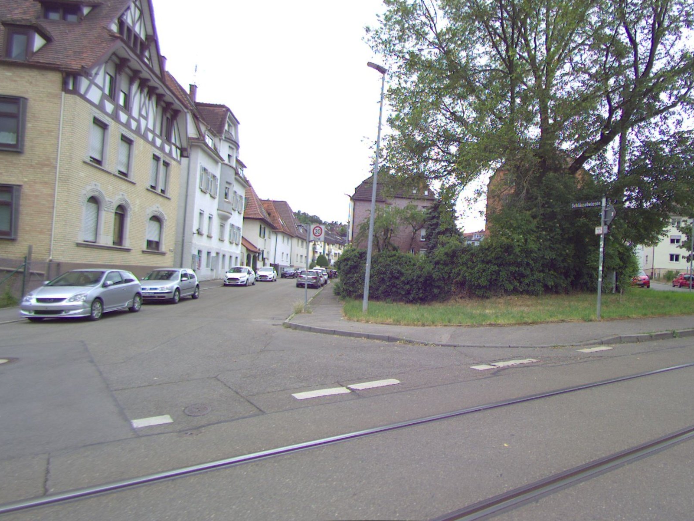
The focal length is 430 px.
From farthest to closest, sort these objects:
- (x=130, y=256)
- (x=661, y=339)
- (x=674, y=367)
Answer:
(x=130, y=256) > (x=661, y=339) > (x=674, y=367)

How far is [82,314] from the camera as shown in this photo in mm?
12644

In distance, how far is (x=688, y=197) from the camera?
16.1 m

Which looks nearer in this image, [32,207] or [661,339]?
[661,339]

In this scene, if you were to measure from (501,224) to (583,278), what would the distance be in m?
5.74

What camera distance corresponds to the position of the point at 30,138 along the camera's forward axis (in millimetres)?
17058

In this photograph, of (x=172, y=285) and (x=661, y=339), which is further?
(x=172, y=285)

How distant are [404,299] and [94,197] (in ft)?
46.3

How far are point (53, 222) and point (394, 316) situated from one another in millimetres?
13885

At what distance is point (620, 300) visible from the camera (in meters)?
13.7

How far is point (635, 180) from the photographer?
52.9ft

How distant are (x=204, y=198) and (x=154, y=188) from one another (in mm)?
8664

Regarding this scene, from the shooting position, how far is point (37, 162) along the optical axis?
1709 cm

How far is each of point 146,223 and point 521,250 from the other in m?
19.7

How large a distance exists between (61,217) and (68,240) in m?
0.93

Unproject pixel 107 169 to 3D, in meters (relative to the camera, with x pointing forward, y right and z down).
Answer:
(19.81, -10.59, -3.86)

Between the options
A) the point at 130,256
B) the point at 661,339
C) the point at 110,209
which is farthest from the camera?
the point at 130,256

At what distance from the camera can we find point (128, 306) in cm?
1487

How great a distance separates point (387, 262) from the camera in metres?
19.0

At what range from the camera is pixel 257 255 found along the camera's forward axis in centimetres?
5517

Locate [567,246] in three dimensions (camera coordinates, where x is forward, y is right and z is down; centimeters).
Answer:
(1628, 872, -53)

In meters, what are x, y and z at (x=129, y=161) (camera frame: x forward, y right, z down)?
(21.80, -10.61, -4.64)

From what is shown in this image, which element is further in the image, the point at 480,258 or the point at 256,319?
the point at 480,258
